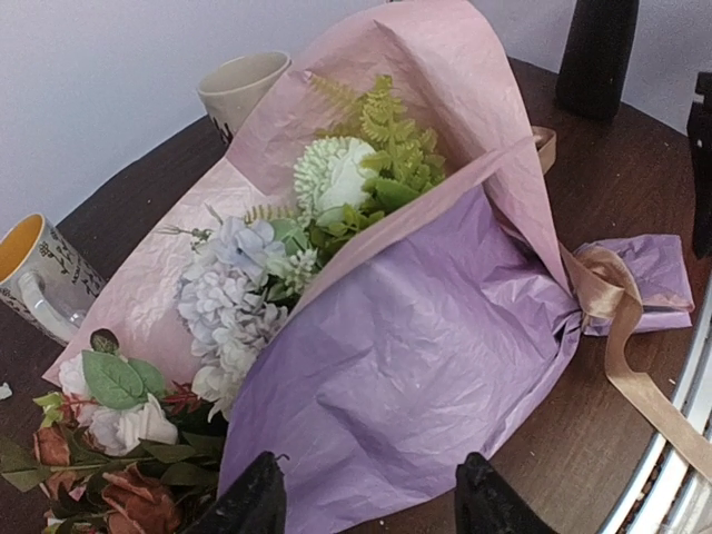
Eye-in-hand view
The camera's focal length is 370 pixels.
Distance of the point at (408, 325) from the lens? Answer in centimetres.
17.0
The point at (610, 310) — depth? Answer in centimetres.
21.2
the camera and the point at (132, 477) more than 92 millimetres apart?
Yes.
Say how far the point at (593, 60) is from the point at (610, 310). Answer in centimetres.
35.5
